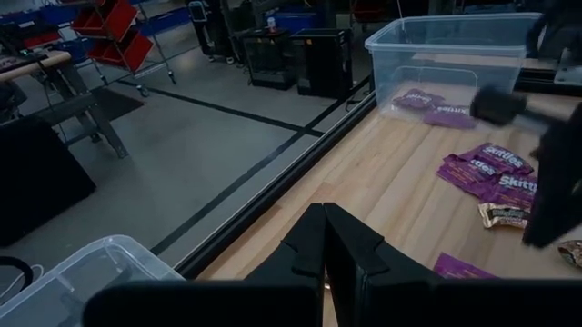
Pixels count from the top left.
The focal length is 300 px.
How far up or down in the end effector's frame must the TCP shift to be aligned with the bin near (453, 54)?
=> Go 0.064 metres up.
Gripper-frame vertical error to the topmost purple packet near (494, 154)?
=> It's 0.076 metres down.
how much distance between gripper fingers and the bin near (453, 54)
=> That's about 0.449 metres.
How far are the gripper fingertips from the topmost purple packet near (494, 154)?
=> Looks like 0.431 metres.
